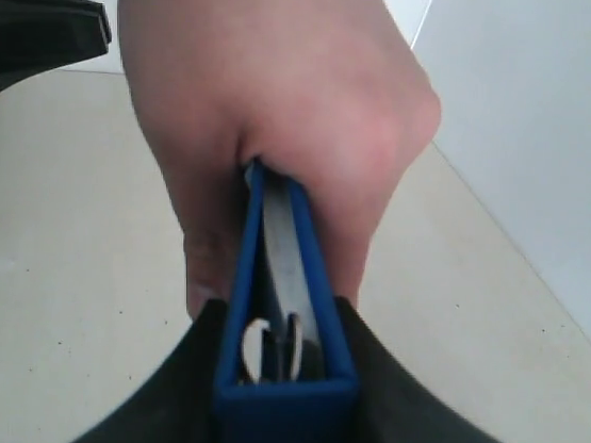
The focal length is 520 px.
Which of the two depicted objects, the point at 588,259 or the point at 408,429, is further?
the point at 588,259

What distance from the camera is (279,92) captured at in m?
0.124

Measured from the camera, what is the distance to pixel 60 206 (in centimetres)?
59.0

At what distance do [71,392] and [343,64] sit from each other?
1.324 feet

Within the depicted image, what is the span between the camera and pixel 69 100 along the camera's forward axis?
0.756 m

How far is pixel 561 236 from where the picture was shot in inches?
25.45

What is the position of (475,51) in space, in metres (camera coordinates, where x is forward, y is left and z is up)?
(0.785, -0.267, 0.253)

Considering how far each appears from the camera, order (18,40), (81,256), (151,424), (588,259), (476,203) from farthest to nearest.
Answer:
1. (476,203)
2. (588,259)
3. (81,256)
4. (18,40)
5. (151,424)

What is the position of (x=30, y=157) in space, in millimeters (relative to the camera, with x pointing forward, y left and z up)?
(641, 329, 80)

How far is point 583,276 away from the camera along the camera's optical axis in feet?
2.034

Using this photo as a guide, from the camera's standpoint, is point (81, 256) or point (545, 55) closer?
point (81, 256)

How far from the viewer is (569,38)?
2.070 ft

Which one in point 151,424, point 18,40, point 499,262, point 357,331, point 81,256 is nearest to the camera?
point 151,424

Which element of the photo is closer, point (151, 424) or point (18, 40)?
point (151, 424)

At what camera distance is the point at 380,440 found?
0.074 metres

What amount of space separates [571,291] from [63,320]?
55.5cm

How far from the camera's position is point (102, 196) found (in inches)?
24.34

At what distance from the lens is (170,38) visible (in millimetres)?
117

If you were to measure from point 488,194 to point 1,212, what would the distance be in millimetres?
628

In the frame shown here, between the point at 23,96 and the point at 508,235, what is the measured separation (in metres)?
0.707

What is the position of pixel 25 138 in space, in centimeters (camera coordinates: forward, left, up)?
(66.5, 34.8, 10.6)

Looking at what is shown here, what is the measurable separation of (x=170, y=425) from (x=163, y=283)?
0.482m

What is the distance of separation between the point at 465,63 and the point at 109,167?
1.794 feet
